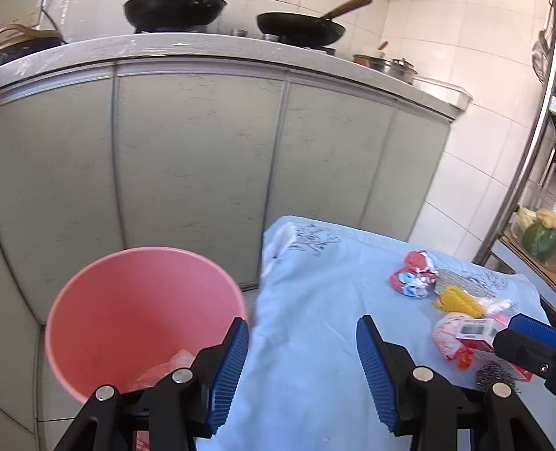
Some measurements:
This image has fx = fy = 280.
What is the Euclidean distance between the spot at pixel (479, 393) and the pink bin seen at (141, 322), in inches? It's about 15.8in.
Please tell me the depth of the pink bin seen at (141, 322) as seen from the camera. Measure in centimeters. Somewhere near 34.7cm.
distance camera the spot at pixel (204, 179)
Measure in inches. It's 25.8in away.
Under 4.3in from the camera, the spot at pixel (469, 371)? no
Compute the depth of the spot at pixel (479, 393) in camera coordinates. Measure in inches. Depth: 2.2in.
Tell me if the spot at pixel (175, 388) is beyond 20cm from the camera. no
